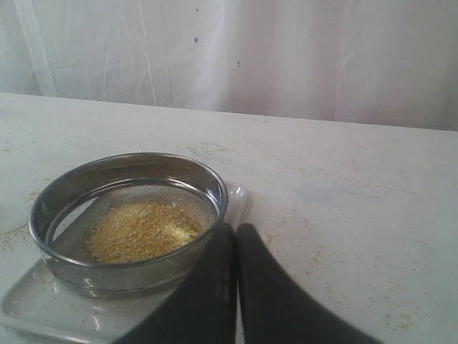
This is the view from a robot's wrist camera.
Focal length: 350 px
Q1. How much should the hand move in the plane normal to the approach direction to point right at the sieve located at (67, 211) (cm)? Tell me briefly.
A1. You'd move 19.2 cm to the left and 13.6 cm down.

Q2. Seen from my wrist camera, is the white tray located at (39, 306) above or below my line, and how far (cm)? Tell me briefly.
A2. The white tray is 16.8 cm down.

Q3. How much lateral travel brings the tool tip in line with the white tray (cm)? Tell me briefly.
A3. It's 17.3 cm to the left.

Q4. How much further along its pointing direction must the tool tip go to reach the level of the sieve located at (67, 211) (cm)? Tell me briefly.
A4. About 28.0 cm.

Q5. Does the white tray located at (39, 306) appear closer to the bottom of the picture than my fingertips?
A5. Yes.

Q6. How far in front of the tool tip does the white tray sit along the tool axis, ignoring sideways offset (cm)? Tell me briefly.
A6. 15.9 cm from the fingertips.

